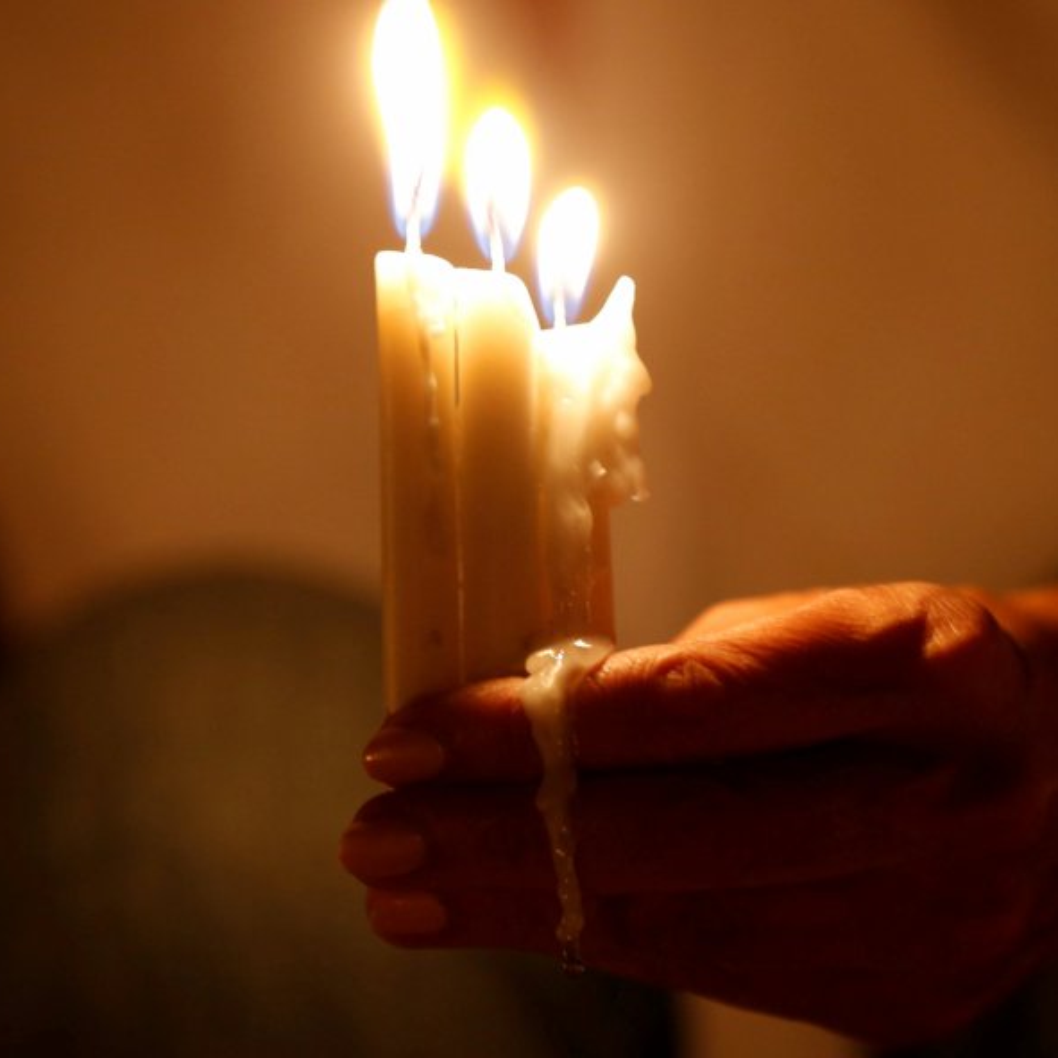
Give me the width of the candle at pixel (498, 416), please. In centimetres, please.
About 1.3 cm across.
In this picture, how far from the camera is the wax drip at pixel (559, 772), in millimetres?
Its depth is about 310 mm.
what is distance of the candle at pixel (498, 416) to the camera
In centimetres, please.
30.6 cm or so.
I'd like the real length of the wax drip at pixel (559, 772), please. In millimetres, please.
I make the wax drip at pixel (559, 772) about 58 mm.
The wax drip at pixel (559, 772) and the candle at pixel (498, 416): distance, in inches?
roughly 2.5 in
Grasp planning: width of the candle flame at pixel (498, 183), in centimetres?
That'd be about 1.2 cm.
